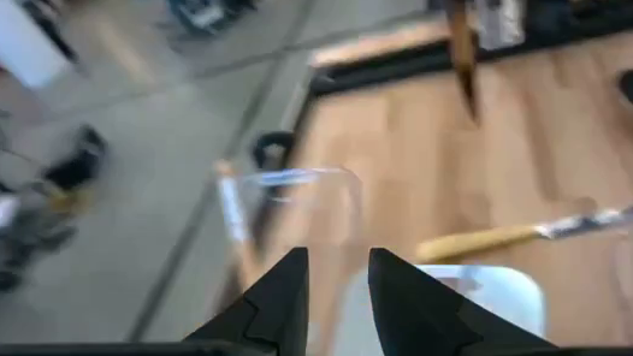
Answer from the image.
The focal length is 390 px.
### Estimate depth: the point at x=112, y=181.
2.62 metres.

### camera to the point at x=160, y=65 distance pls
3.91 metres.

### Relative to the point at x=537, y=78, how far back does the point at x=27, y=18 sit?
3.87 metres.

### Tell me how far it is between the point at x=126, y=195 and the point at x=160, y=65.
1.98 metres.

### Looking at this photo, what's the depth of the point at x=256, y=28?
3.63 metres.

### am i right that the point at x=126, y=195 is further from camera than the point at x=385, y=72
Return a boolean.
True

